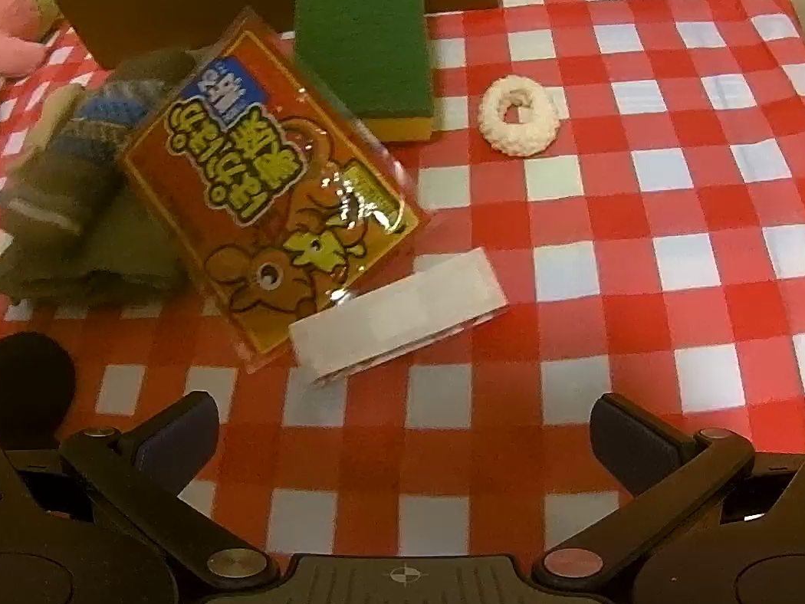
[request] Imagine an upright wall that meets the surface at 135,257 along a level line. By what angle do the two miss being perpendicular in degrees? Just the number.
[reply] 16
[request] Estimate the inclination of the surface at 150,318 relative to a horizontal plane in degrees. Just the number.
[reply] 0
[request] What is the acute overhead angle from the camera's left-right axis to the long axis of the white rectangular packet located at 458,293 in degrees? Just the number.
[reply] 17
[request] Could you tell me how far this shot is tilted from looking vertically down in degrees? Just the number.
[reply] 31
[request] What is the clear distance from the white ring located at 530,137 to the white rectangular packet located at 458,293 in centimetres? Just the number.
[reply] 7
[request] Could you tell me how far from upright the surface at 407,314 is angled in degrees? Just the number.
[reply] 86
